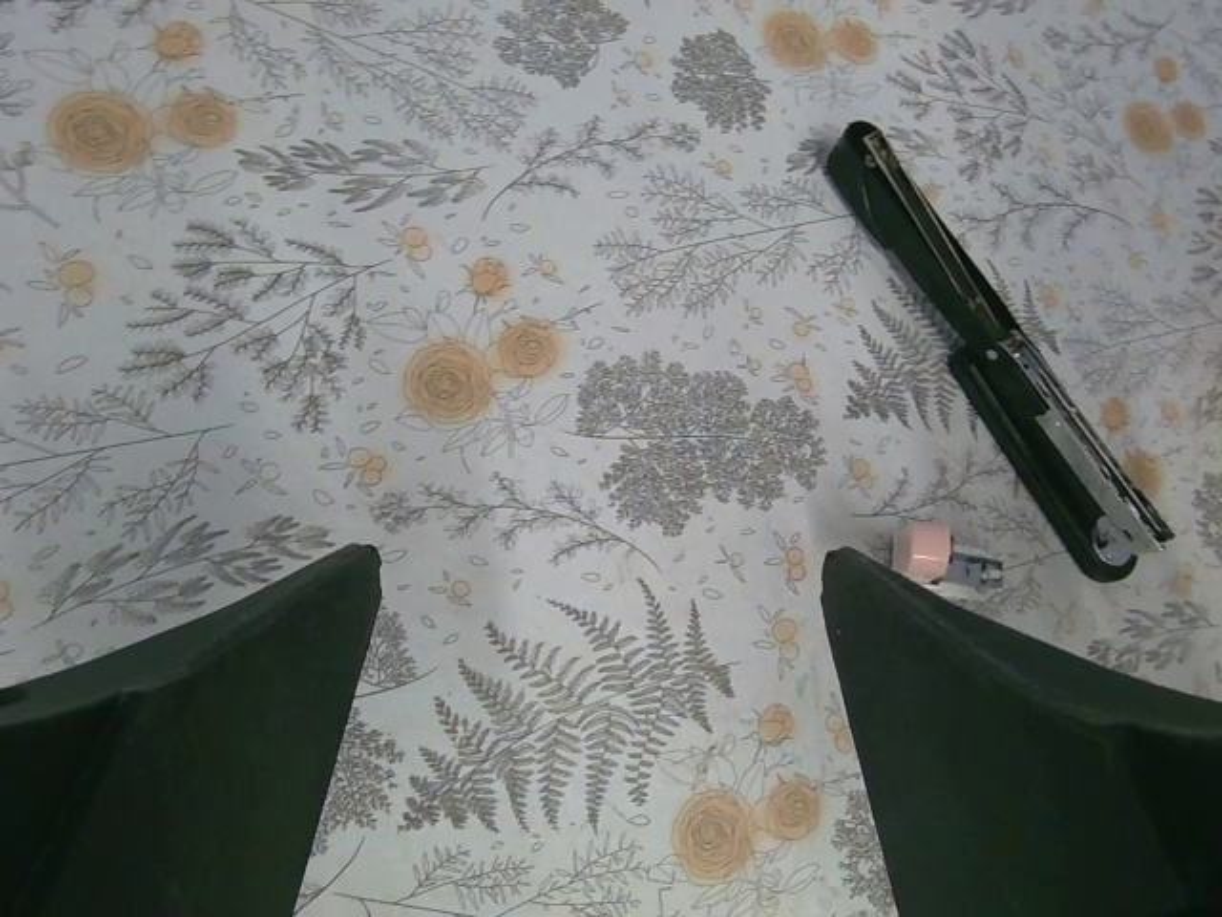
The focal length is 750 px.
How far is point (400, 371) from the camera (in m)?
0.334
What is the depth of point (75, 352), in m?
0.300
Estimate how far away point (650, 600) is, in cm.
34.6
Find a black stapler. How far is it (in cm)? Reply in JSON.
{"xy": [1104, 520], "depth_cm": 40.6}
